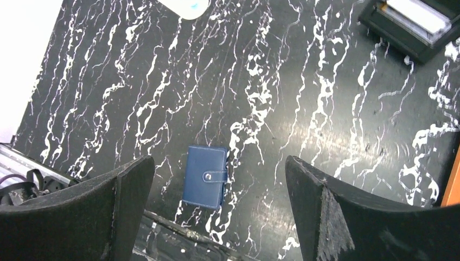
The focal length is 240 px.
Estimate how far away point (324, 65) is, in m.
0.40
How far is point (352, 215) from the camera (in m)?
0.07
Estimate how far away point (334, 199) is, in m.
0.08
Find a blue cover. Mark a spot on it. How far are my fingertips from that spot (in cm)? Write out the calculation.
Where the fingertips would meet: pixel (217, 160), depth ~ 14.9 cm
Blue cover: pixel (206, 176), depth ~ 41.6 cm
Ahead = object depth - fingertip depth = 41.6 - 14.9 = 26.7 cm
Right of the fingertips ~ -3.4 cm
Down from the fingertips ~ 5.9 cm
Straight-line distance = sqrt(ahead**2 + right**2 + down**2) = sqrt(26.7**2 + (-3.4)**2 + 5.9**2) = 27.6 cm
